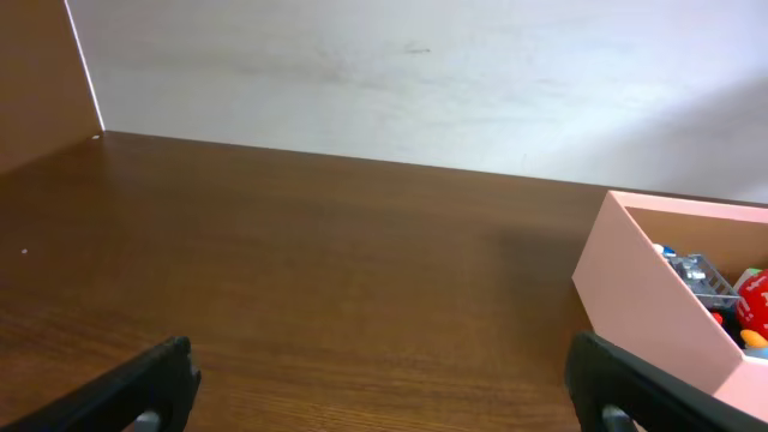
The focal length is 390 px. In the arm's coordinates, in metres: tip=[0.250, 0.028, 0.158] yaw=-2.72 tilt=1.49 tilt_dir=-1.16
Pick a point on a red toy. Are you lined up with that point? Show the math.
Red toy: at (748, 313)
Going straight down, the gripper lands: below the picture
Error right in the picture ≈ 0.281 m
Error up in the picture ≈ 0.145 m
Picture right, in the arm's axes = (cos(yaw), sin(yaw)) = (cos(-2.72), sin(-2.72)) = (-0.912, -0.409)
Picture up, in the arm's axes = (-sin(yaw), cos(yaw)) = (0.409, -0.912)
Move = error right × picture right + error up × picture up = 0.281 × (-0.912, -0.409) + 0.145 × (0.409, -0.912) = (-0.197, -0.247) m
Goal = tip + move = (0.250, 0.028) + (-0.197, -0.247) = (0.053, -0.219) m
Length of the move = √((-0.197)² + (-0.247)²) = 0.316 m
Lined up (within 0.02 m)? 0.316 ≥ 0.02, so no
